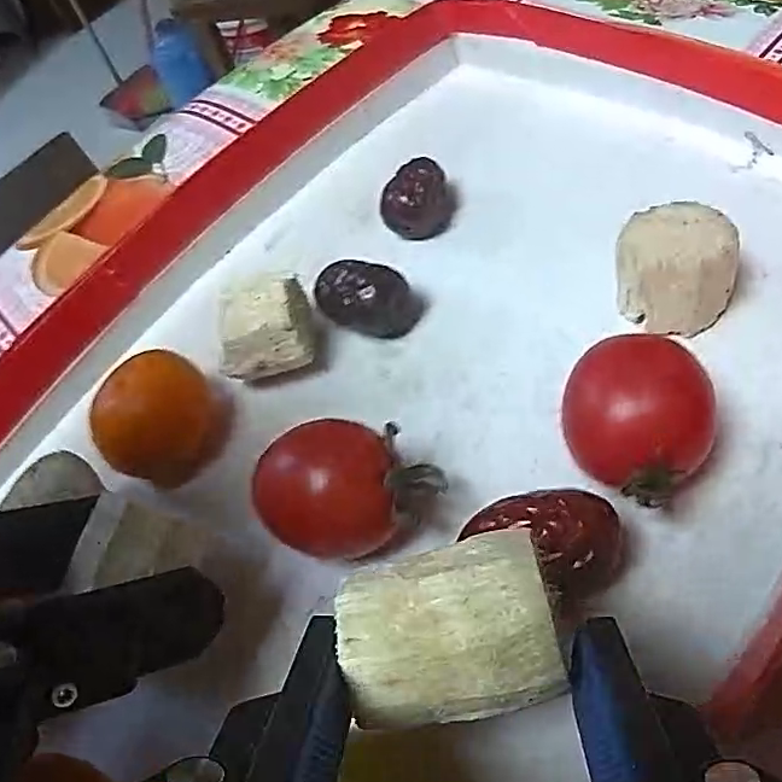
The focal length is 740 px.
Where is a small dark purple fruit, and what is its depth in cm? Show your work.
Position in the image: (415, 205)
Opposite edges: (391, 179), (449, 223)
Apparent size = sqrt((449 - 391)^2 + (223 - 179)^2) = 73 px
Physical size: about 2.1 cm
Distance = focal length * physical size / apparent size = 740 * 2.1 / 73 = 21.3 cm
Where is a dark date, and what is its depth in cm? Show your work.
Position in the image: (577, 532)
Opposite edges: (500, 500), (620, 570)
Apparent size = sqrt((620 - 500)^2 + (570 - 500)^2) = 139 px
Physical size: about 2.8 cm
Distance = focal length * physical size / apparent size = 740 * 2.8 / 139 = 14.9 cm
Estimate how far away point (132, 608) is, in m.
0.12
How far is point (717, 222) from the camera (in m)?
0.16
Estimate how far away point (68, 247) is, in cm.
25.0
